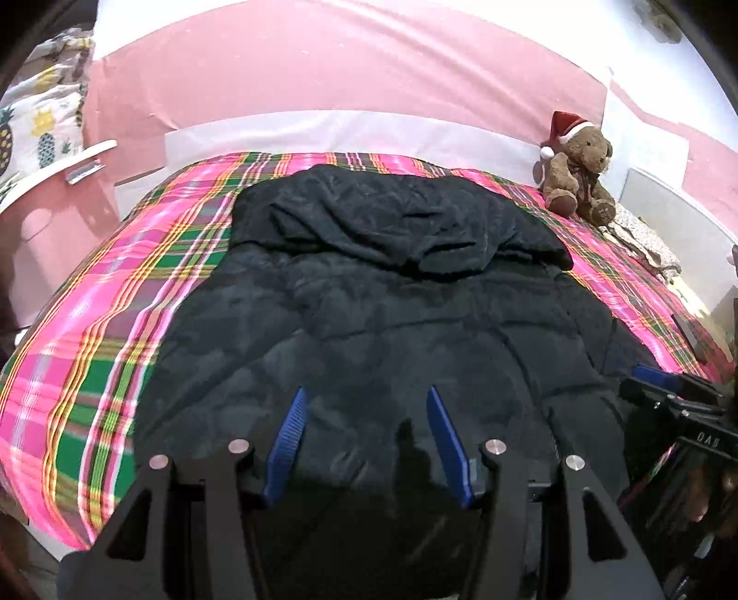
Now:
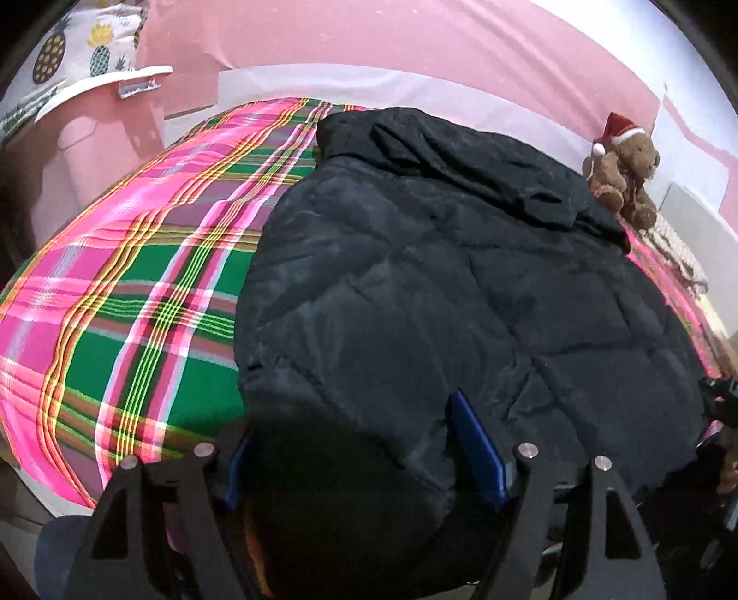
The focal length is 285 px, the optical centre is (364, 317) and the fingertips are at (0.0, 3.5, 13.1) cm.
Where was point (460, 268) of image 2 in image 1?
[316, 365]
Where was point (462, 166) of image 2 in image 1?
[354, 234]
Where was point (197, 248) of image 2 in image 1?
[126, 363]
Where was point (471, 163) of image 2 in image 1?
[362, 229]
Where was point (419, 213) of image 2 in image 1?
[292, 306]
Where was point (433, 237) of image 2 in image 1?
[297, 334]
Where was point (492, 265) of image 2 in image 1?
[352, 356]
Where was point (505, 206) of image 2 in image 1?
[398, 269]
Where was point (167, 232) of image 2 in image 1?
[107, 345]
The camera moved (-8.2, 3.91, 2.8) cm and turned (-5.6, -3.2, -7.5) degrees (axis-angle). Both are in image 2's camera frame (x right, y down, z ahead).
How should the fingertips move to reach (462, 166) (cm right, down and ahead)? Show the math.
In image 1: (354, 234)
Lens distortion: too large to triangulate
Estimated depth ≈ 24.7 cm
Right of the camera ≈ 10.0 cm
Down from the camera ≈ -15.3 cm
Offset = (right, down, depth) - fingertips = (10.0, -15.3, 24.7) - (0.0, 3.5, 13.1) = (10.0, -18.8, 11.6) cm
If I closed now, would that point be between the fingertips? no
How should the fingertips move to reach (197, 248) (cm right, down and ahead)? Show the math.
In image 1: (126, 363)
Lens distortion: too large to triangulate
Estimated depth ≈ 15.6 cm
Right of the camera ≈ -10.7 cm
Down from the camera ≈ -4.4 cm
Offset = (right, down, depth) - fingertips = (-10.7, -4.4, 15.6) - (0.0, 3.5, 13.1) = (-10.7, -7.9, 2.5) cm
If I closed now, would that point be between the fingertips? no
